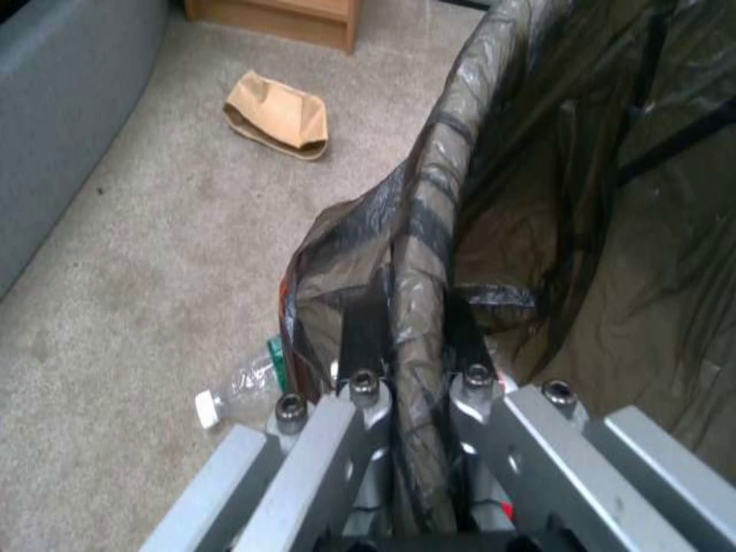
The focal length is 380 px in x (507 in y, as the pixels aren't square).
| pixel (217, 336) distance from lens (inches) | 21 |
| pixel (46, 38) camera range (inches) | 20 |
| depth at pixel (73, 356) (inches) | 19 |
| depth at pixel (204, 78) (inches) | 31 |
| pixel (129, 116) z distance from camera (inches) | 27 |
| Euclidean pixel (219, 418)–pixel (129, 116) (inches) | 20 |
| pixel (46, 38) distance from pixel (73, 356) (inches) | 13 |
| pixel (185, 346) distance to camera (inches) | 20 |
